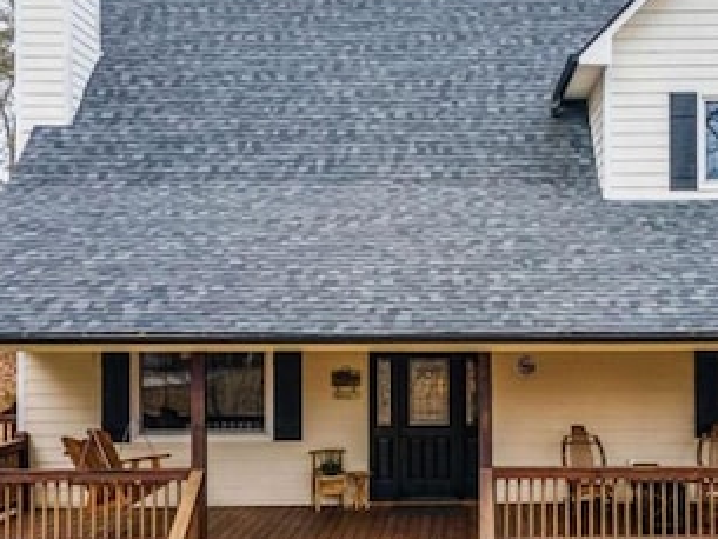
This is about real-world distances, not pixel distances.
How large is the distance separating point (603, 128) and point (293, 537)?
606cm

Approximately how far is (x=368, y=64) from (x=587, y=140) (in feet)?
11.4

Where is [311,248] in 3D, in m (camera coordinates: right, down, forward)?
(-0.48, -0.22, 9.67)

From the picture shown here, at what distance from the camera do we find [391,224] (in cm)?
1011

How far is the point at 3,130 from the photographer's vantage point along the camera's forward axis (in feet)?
102

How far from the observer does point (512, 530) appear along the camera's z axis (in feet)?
27.2

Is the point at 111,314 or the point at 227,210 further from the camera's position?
the point at 227,210

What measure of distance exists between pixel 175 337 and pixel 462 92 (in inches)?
236

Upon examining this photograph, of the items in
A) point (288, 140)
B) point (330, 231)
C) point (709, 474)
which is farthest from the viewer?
point (288, 140)

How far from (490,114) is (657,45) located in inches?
99.2

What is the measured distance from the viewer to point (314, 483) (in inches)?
407

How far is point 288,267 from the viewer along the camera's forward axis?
9311 millimetres

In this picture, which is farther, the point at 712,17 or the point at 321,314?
the point at 712,17

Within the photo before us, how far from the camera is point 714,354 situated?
959 centimetres

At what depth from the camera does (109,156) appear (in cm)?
1179

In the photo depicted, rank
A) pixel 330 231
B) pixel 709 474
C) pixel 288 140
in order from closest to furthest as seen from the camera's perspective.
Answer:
pixel 709 474 < pixel 330 231 < pixel 288 140

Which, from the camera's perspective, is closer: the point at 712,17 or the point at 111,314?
the point at 111,314

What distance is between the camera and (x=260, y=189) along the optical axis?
11126mm

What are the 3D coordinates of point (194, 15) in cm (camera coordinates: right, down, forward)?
(-244, -386, 1397)

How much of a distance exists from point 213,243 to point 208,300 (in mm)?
1247

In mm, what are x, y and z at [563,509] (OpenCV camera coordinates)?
(2126, 2499, 8757)

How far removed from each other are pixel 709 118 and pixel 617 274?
9.60ft

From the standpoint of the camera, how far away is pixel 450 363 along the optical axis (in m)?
10.6
